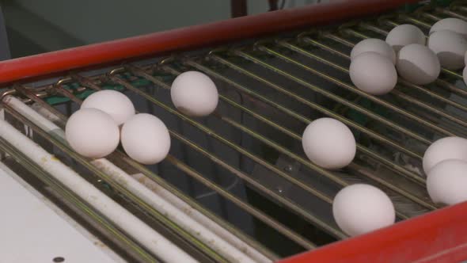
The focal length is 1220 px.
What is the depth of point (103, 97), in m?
1.196
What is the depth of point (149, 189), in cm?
107.2
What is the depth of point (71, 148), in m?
1.146
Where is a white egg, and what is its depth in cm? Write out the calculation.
Pixel: (362, 209)
Edge pixels: (332, 207), (395, 211)
Apparent size = √((395 − 332)² + (211 − 207)²) = 63 px
True size ≈ 5.4 cm
Depth = focal length × true size / apparent size = 1220 × 5.4 / 63 = 104.6 cm
